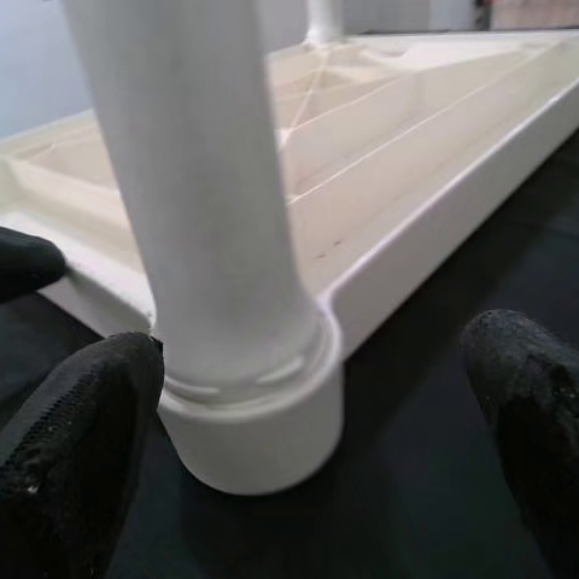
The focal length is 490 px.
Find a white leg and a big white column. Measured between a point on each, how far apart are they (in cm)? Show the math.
White leg: at (320, 30), depth ≈ 47.2 cm
Big white column: at (251, 401), depth ≈ 11.5 cm
Gap across the image ≈ 27.8 cm
Depth gap = 47.2 − 11.5 = 35.7 cm
Straight-line distance = √(gap across the image² + depth gap²) = √(27.8² + 35.7²) = 45.2 cm
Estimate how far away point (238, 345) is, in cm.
11.0
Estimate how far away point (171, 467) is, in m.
0.146
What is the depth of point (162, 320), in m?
0.110
